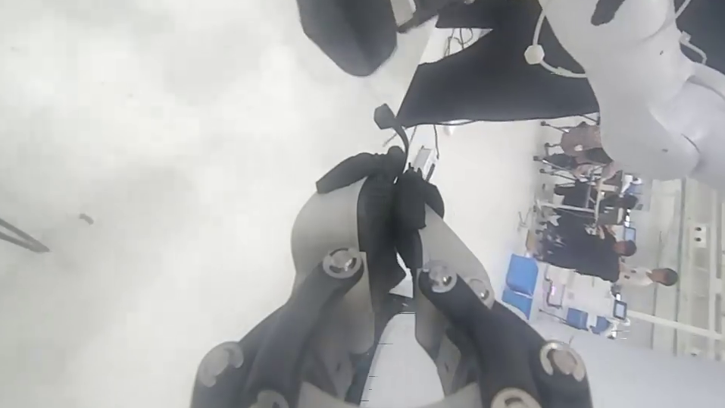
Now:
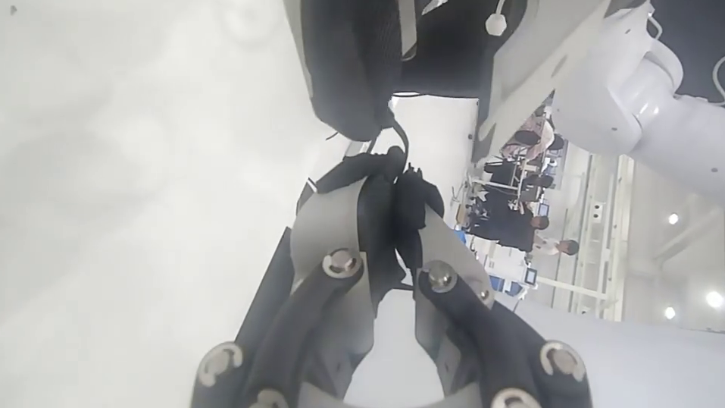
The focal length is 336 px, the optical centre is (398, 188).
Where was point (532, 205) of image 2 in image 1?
[615, 228]
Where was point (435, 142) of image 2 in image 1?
[498, 167]
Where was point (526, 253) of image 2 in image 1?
[612, 283]
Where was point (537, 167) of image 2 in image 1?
[616, 186]
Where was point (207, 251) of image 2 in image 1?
[269, 275]
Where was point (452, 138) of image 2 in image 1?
[518, 162]
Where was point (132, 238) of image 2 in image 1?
[210, 264]
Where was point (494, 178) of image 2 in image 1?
[566, 201]
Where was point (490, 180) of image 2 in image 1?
[562, 203]
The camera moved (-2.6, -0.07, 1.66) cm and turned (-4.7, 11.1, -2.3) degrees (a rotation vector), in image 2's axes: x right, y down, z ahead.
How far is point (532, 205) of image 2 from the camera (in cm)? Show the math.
Match in image 1: (615, 228)
Lens distortion: small
With the camera's turn undone = (615, 228) rotated by (4.7, -11.1, 2.3) degrees = (530, 204)
Shift in x = 530 - 532 = -2 px, too small to triangulate
Estimated depth ≈ 468.9 cm
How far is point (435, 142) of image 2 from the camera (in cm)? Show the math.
Match in image 1: (498, 167)
Lens distortion: small
With the camera's turn undone = (498, 167) rotated by (4.7, -11.1, 2.3) degrees = (432, 143)
Shift in x = 432 - 435 = -3 px, too small to triangulate
Estimated depth ≈ 287.9 cm
